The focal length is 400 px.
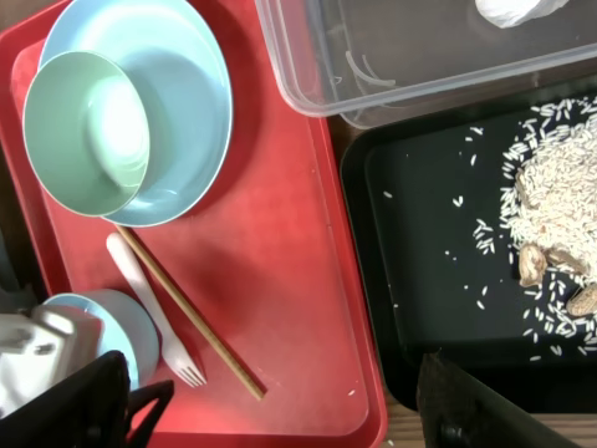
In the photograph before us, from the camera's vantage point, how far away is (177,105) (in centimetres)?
30.7

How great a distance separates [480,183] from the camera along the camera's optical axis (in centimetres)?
26.4

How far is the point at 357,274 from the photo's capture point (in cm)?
28.0

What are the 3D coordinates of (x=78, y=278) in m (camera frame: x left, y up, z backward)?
(0.214, -0.053, -0.378)

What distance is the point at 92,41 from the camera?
0.310 metres

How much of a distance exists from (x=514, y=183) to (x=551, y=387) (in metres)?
0.132

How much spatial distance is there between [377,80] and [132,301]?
0.890 feet

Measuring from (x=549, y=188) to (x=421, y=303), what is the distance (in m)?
0.108

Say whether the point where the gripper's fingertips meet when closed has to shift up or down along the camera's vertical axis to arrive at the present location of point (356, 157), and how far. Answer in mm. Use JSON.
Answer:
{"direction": "up", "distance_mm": 78}

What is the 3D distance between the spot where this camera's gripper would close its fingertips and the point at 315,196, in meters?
0.210

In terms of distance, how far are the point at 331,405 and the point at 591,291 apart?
19.8cm

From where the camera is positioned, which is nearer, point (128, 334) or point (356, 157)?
point (356, 157)

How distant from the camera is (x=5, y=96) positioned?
0.351 m

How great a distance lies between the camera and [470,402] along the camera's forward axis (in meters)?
0.073

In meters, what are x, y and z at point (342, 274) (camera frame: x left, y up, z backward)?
(-0.032, -0.037, -0.301)

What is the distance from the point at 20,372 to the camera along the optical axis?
22.4cm

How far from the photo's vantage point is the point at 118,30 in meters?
0.303

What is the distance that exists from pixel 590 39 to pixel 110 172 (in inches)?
13.60

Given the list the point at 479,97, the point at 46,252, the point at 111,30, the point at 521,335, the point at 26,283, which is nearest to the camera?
the point at 479,97

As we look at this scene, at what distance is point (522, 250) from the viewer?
0.861 ft

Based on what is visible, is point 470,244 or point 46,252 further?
point 46,252

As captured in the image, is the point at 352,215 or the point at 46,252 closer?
the point at 352,215

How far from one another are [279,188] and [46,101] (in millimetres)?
194

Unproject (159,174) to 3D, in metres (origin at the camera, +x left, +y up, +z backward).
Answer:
(0.109, 0.039, -0.310)

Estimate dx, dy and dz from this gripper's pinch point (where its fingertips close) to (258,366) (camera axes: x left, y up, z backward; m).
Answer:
(0.028, -0.086, -0.245)

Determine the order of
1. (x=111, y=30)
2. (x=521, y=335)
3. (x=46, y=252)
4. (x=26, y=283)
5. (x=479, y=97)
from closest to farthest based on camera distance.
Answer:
(x=479, y=97) < (x=521, y=335) < (x=111, y=30) < (x=46, y=252) < (x=26, y=283)

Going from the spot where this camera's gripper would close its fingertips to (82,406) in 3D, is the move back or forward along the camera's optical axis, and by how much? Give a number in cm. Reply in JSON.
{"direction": "back", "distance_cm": 2.4}
